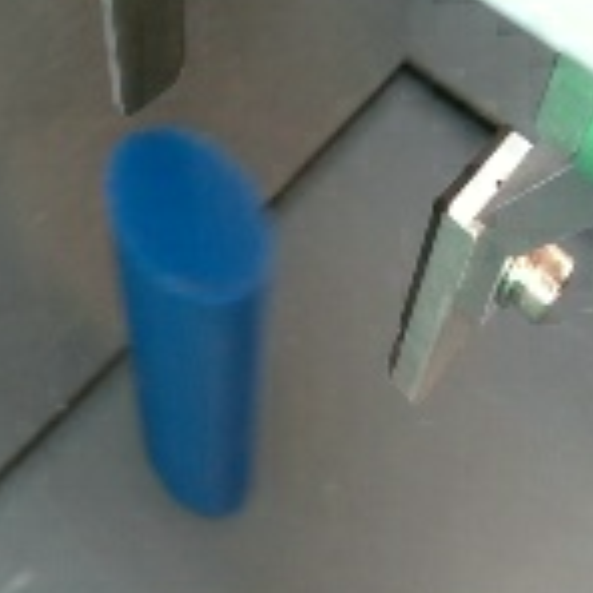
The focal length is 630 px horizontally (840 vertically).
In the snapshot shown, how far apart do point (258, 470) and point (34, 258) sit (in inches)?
4.10

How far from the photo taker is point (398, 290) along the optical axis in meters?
0.29

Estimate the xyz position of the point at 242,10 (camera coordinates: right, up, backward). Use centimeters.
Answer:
(-2.4, 9.5, -28.2)

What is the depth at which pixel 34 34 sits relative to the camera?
225mm

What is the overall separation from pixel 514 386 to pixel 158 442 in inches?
5.95

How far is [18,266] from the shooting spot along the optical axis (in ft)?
0.73

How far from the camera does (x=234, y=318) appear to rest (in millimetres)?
156

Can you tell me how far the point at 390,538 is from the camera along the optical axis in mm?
234

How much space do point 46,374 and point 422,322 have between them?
0.16 m

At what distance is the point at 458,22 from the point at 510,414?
0.539 feet

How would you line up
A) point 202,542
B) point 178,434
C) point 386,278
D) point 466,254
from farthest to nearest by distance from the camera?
point 386,278, point 202,542, point 178,434, point 466,254

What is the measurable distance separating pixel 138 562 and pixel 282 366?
0.276 feet

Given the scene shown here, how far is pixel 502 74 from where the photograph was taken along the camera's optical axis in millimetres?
336

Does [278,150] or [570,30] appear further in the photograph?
[278,150]

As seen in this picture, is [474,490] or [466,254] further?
[474,490]

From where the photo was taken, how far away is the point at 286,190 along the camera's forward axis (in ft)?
1.01

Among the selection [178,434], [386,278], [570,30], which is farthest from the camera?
[386,278]

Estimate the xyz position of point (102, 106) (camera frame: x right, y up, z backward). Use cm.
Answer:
(-7.7, 5.6, -24.2)

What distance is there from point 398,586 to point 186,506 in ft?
0.26

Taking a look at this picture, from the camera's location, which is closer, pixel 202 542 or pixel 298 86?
pixel 202 542

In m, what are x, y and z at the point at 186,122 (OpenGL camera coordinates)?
(-0.047, 0.056, -0.266)

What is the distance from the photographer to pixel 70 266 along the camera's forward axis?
0.23 metres

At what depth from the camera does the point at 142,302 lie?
161 mm
